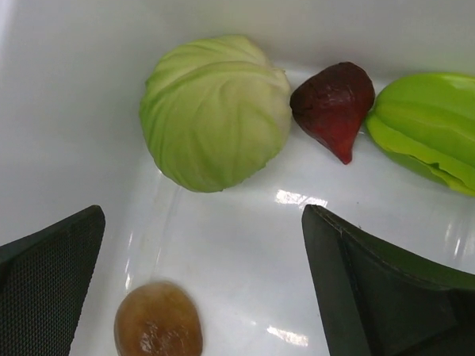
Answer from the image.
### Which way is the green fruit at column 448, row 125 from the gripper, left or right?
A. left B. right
B. right

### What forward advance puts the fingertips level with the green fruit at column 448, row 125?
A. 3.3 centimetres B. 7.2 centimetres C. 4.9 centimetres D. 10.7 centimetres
C. 4.9 centimetres

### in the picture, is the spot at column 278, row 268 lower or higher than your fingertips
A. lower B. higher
A. lower

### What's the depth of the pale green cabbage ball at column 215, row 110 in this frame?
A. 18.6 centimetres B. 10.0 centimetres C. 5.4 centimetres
A. 18.6 centimetres

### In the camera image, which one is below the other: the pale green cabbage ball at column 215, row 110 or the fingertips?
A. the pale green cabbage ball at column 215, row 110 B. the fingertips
B. the fingertips

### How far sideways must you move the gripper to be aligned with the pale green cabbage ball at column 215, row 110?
0.5 centimetres to the right

